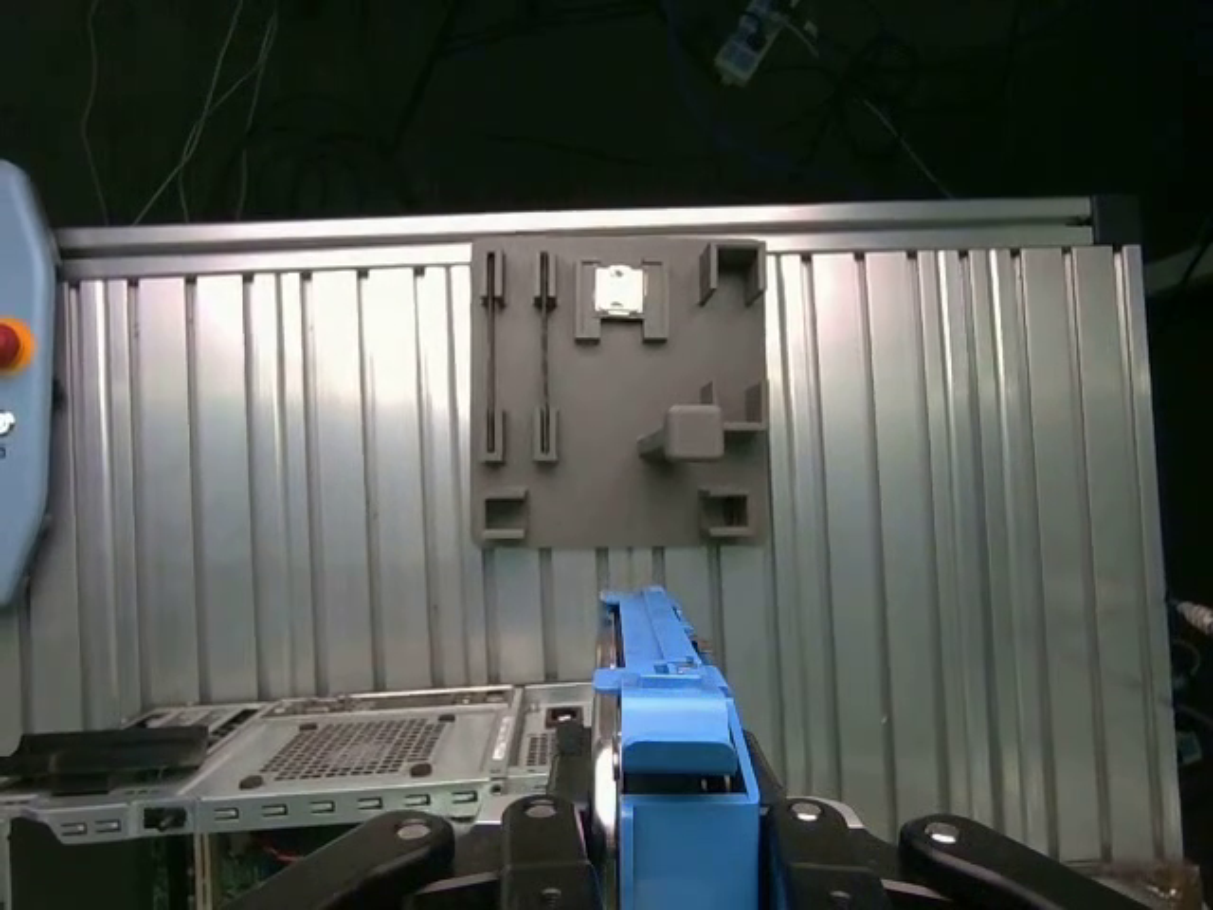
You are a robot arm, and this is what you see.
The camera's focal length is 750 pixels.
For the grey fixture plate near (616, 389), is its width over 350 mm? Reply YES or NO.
NO
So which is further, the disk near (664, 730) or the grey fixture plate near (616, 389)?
grey fixture plate
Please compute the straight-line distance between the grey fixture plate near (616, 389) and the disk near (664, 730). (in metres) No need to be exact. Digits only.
0.42
